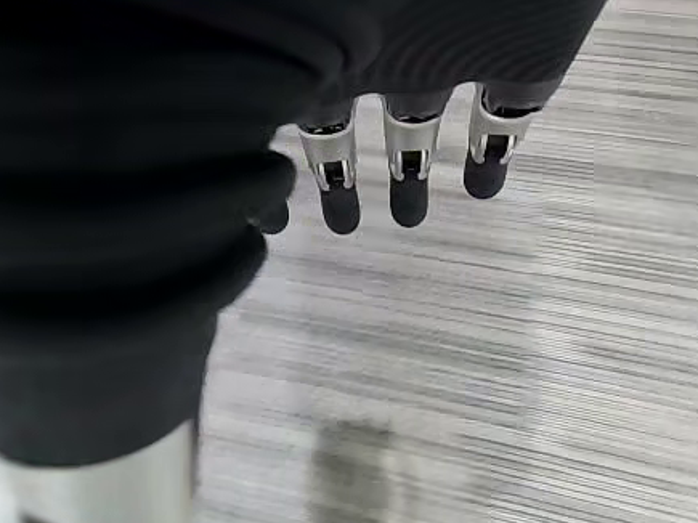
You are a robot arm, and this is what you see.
> Estimate the distance between the camera and the surface at (446, 515).
[a] 0.297 m
[b] 0.164 m
[c] 0.091 m
[d] 0.537 m
d
> What's the depth to the surface at (373, 355)?
[a] 0.577 m
[b] 0.866 m
a
> Estimate how far the surface at (649, 393) lies from the surface at (414, 48) in the physical scene.
[a] 1.171 m
[b] 0.573 m
b
> Which would the camera see as farther away: the surface at (392, 130) or the surface at (557, 244)?
[a] the surface at (557, 244)
[b] the surface at (392, 130)
a
> Is the distance from the camera to the surface at (649, 393) smaller than the distance from the camera to the surface at (199, 395)?
[a] Yes
[b] No
b
> camera to the surface at (414, 48) distance pls
[a] 0.013 m
[b] 0.038 m
[c] 0.022 m
[d] 0.067 m
d
